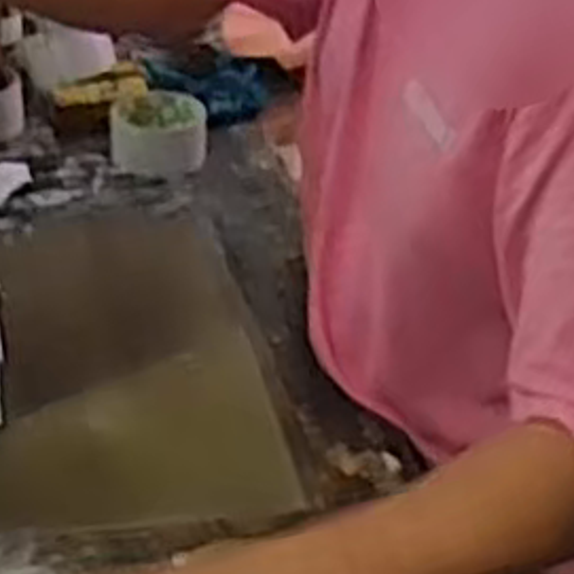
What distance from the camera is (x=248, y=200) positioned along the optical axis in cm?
125.3

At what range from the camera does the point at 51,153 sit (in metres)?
1.31

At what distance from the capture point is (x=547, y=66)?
788 millimetres

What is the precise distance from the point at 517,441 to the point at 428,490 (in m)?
0.06

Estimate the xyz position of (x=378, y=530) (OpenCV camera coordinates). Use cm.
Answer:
(4.6, 12.2, 69.0)

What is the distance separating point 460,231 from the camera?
2.839 ft

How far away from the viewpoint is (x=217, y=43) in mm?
1463

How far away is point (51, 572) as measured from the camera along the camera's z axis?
0.82 metres

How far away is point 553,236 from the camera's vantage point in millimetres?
751

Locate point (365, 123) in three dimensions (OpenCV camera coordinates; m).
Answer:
(0.052, -0.109, 0.949)

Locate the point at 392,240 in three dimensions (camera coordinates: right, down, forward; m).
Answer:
(0.068, -0.030, 0.906)

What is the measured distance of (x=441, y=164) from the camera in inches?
33.72

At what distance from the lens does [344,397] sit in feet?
3.22

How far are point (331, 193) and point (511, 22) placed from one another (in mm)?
201

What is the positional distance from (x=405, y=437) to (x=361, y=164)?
7.41 inches

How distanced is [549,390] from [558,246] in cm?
7.9

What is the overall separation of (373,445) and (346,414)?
1.54 inches
